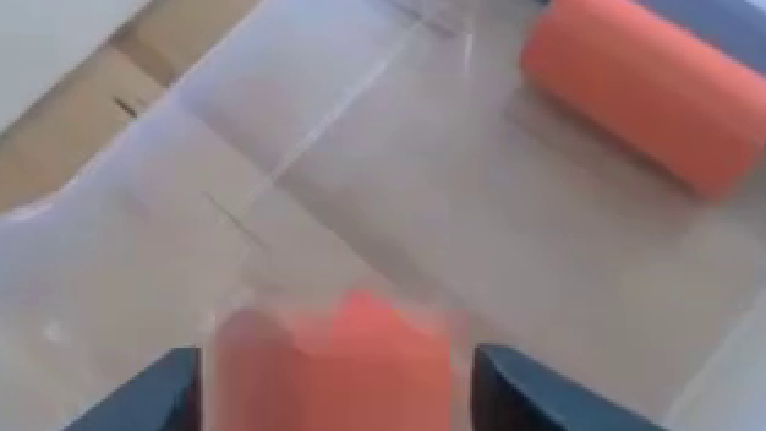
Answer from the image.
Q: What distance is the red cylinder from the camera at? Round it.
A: ~19cm.
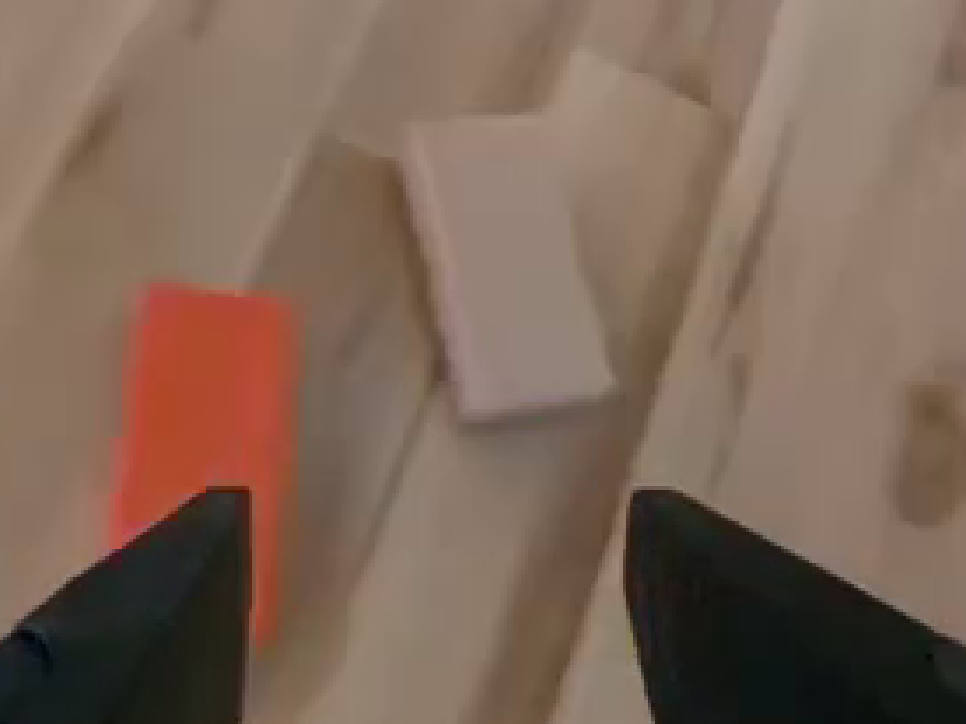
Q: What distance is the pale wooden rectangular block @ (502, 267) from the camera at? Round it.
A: ~23cm.
